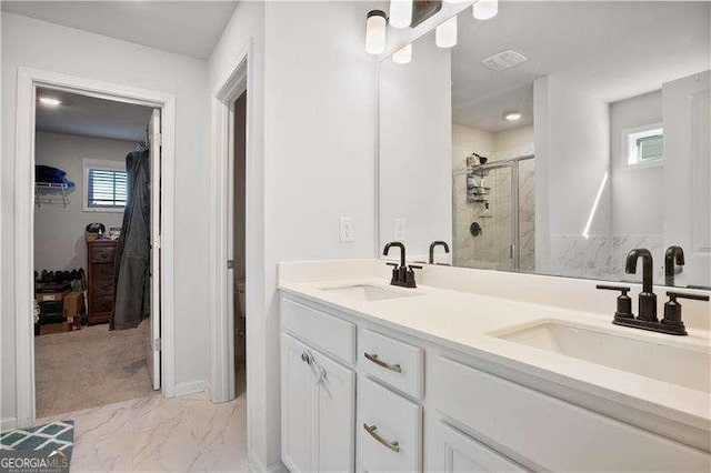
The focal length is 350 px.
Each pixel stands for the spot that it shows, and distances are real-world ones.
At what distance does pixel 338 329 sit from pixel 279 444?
2.58ft

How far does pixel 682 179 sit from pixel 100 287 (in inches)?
208

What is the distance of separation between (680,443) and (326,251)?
1404 mm

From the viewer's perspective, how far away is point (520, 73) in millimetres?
1375

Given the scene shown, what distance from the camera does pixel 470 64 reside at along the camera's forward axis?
61.3 inches

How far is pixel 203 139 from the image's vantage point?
100 inches

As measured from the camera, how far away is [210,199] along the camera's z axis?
8.00 ft

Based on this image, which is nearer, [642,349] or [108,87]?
[642,349]

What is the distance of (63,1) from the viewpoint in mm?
1902

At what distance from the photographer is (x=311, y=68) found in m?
1.70

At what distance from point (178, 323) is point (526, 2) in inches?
104

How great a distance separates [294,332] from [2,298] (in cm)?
177

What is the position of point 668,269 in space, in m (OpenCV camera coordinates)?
(0.85, 0.09, 0.96)

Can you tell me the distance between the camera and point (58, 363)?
2998mm

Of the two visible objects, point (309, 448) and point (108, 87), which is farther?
point (108, 87)

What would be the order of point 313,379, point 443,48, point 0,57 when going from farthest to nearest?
point 0,57 > point 443,48 > point 313,379

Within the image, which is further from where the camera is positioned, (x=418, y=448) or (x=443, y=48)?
(x=443, y=48)

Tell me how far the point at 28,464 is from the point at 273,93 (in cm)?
210

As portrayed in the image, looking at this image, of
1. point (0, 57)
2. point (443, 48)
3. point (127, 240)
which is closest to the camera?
point (443, 48)

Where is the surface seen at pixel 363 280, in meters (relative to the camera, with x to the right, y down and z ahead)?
(0.04, 0.22, 1.78)

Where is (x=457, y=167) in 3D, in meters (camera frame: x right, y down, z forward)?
(0.46, -0.31, 1.59)

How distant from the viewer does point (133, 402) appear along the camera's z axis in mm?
2336

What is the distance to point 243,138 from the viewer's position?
10.6 ft
